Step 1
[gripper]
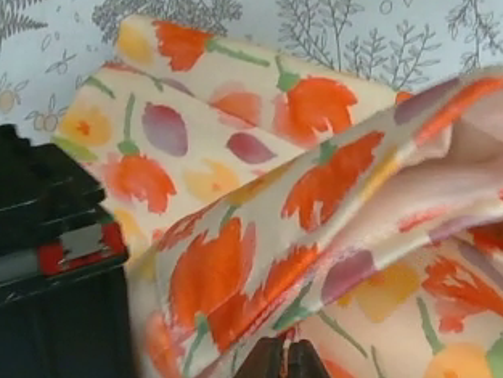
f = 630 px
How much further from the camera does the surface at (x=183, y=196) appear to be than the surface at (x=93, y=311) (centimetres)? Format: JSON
{"answer_cm": 14.2}
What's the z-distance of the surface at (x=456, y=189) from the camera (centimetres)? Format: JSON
{"answer_cm": 12.5}
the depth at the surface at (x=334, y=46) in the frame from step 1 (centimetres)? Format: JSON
{"answer_cm": 31.1}
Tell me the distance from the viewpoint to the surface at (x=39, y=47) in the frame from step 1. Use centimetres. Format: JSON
{"answer_cm": 38.7}
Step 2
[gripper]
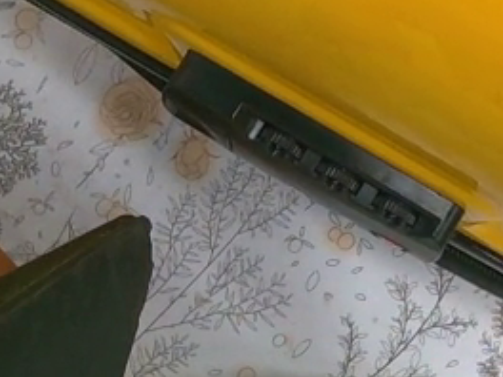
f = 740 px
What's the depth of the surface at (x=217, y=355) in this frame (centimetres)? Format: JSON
{"answer_cm": 36.2}
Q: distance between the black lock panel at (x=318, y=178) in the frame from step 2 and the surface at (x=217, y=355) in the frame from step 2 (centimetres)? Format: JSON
{"answer_cm": 19.9}
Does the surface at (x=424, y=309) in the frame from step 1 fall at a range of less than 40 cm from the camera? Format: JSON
{"answer": true}
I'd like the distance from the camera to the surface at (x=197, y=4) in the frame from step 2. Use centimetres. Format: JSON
{"answer_cm": 16.6}
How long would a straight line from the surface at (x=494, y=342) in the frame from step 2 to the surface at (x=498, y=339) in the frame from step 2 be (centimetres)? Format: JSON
{"answer_cm": 0.2}
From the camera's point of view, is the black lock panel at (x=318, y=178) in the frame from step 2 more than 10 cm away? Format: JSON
{"answer": true}
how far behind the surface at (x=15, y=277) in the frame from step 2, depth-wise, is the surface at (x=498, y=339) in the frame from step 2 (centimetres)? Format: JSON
{"answer_cm": 22.8}
